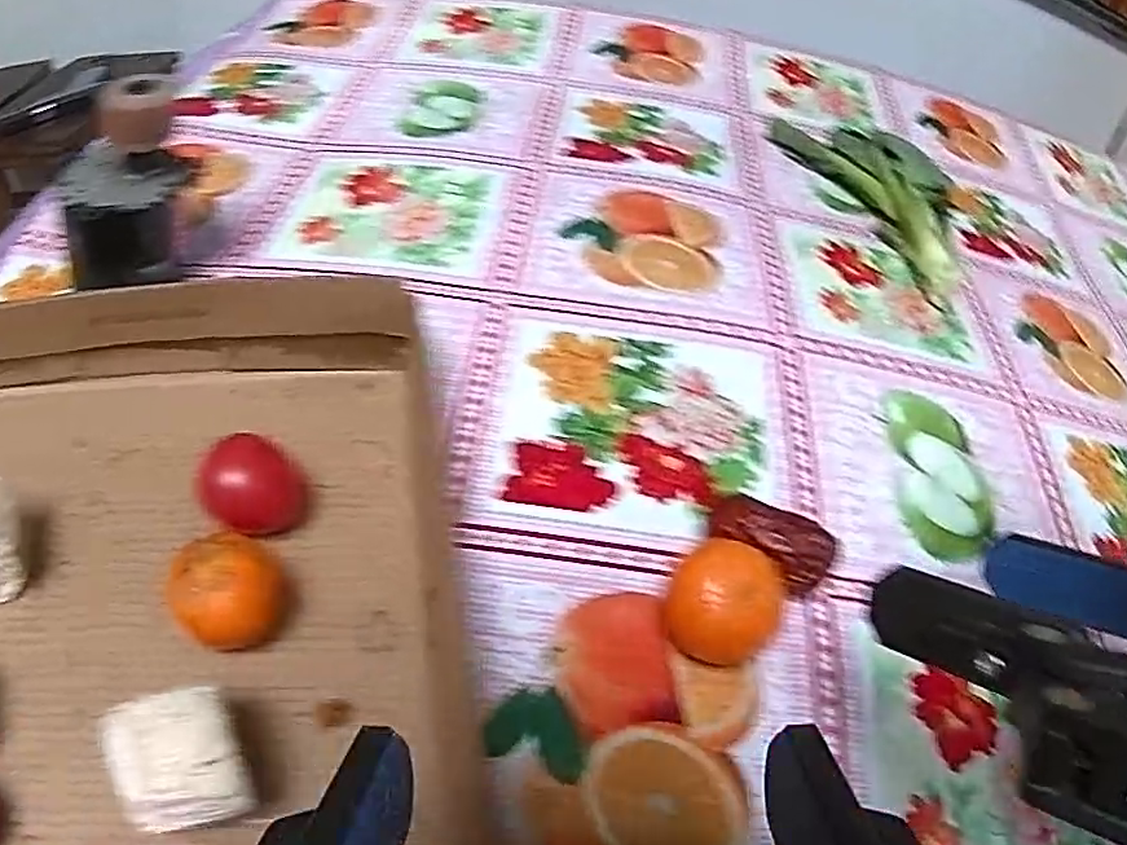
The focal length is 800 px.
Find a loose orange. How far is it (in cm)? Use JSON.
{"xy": [723, 599], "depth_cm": 22.0}
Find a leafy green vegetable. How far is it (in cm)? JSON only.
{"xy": [898, 188], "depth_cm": 40.1}
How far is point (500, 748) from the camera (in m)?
0.213
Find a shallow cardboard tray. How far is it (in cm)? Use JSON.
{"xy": [368, 312], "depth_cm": 26.2}
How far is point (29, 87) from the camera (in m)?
0.999
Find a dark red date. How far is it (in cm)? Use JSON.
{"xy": [775, 538], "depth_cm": 24.2}
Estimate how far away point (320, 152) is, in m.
0.383
